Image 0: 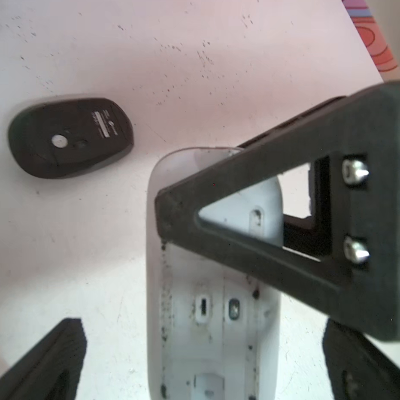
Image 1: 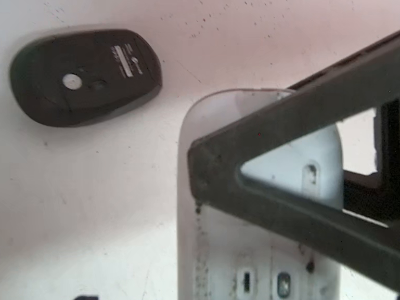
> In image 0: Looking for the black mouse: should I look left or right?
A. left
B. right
A
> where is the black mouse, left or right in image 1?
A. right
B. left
B
